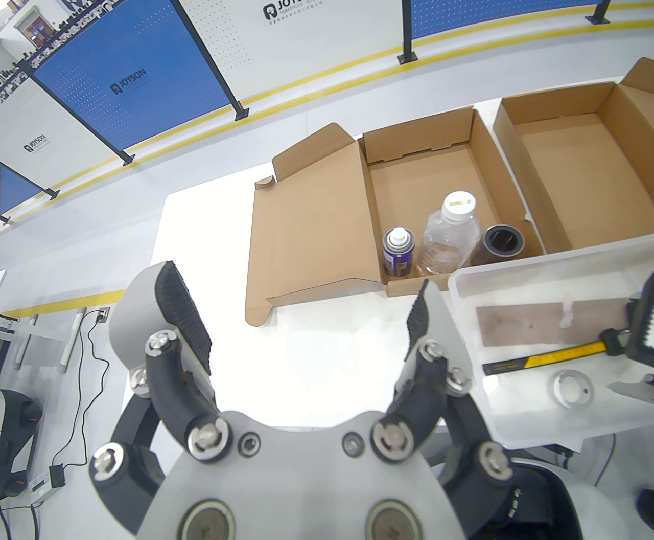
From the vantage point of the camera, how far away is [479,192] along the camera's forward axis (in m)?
0.434

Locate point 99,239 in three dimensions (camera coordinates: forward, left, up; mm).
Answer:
(2118, 1883, 296)

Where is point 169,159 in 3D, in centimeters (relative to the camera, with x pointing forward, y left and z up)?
(233.2, 136.5, 110.3)

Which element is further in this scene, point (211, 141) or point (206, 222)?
point (211, 141)

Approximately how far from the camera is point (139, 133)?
7.944ft

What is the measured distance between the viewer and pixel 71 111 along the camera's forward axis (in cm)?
211.7

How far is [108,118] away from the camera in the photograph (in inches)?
88.02

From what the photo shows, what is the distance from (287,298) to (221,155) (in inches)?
83.15

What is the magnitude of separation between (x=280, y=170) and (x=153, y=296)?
1.727 feet

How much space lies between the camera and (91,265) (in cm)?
201.3

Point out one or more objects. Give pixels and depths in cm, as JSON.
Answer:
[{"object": "desk", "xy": [204, 225], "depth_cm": 62.3}]

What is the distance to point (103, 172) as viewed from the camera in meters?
2.673

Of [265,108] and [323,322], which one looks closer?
[323,322]

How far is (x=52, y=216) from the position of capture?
2.683 m

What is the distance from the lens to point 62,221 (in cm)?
253.5

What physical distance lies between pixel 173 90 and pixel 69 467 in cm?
292.2

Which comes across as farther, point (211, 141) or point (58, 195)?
point (58, 195)

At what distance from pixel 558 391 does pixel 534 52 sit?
2.446 m
